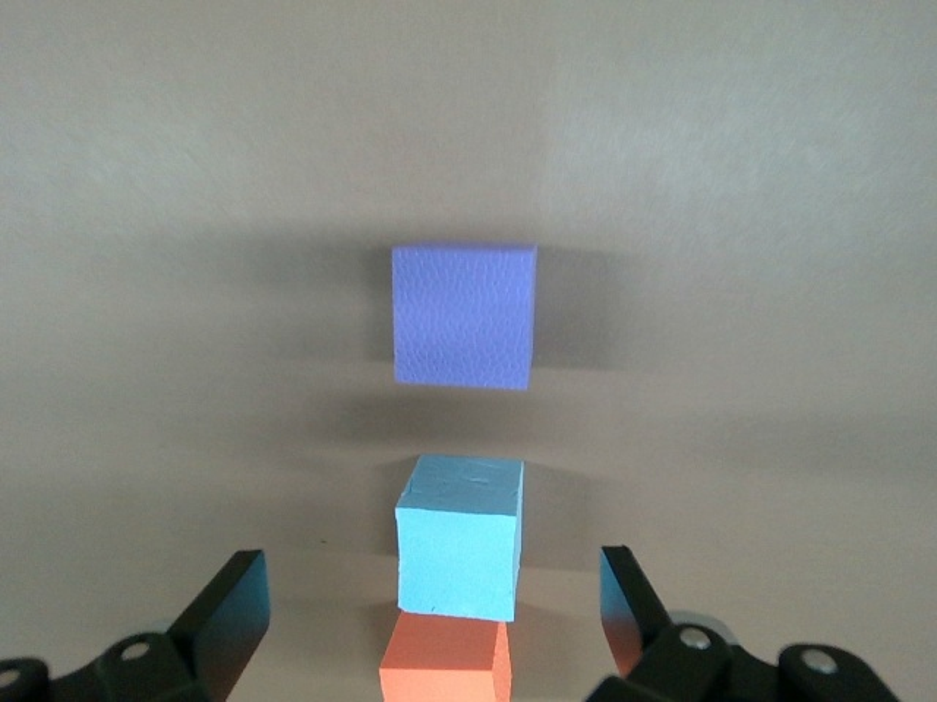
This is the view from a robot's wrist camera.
In 3D, how far are the fingertips from the orange block seen at (450, 658)? 0.17 m.
Estimate how much forward motion is left before the fingertips draw level with the blue block seen at (460, 503). 0.11 m.
Within 0.05 m, is the end effector aimed at the blue block seen at (460, 503)? (Y/N) Y.
